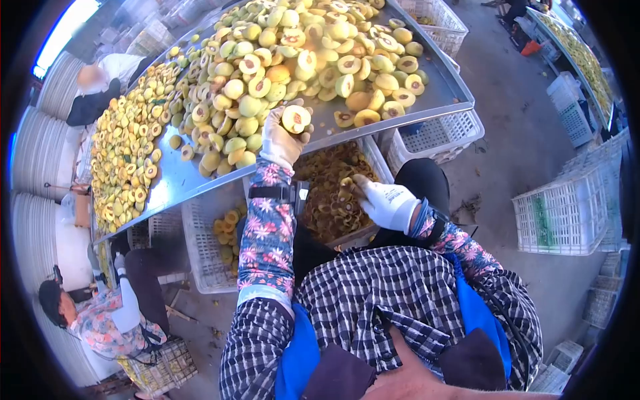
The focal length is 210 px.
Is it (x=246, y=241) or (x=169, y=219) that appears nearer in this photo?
(x=246, y=241)

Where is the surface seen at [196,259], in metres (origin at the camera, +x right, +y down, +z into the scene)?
(-0.505, 0.270, 0.674)

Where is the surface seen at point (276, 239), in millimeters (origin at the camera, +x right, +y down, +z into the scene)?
(-81, 81, 339)

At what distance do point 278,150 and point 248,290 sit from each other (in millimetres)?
242

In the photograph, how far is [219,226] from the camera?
2.670ft

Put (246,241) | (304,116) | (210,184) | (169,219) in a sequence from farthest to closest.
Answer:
(169,219) → (210,184) → (304,116) → (246,241)

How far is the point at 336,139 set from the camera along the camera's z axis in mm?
449

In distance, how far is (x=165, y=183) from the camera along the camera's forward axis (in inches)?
24.29

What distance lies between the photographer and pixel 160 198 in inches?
24.38

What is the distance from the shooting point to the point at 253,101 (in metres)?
0.473

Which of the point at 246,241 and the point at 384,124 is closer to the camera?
the point at 246,241

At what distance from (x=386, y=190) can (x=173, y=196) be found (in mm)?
692

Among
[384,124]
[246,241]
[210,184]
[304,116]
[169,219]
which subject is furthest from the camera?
[169,219]

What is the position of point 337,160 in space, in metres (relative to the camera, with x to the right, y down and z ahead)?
(0.054, -0.122, 0.782)

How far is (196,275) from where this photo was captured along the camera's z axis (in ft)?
2.129

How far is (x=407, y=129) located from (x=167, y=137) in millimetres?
1032

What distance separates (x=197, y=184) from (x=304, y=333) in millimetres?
554

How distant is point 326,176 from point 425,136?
0.492m

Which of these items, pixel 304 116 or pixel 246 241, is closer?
pixel 246 241

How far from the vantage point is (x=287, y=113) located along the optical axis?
1.218ft

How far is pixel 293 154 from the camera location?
0.386m

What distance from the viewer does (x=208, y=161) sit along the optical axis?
0.515 metres

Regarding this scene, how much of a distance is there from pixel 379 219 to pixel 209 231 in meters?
0.772
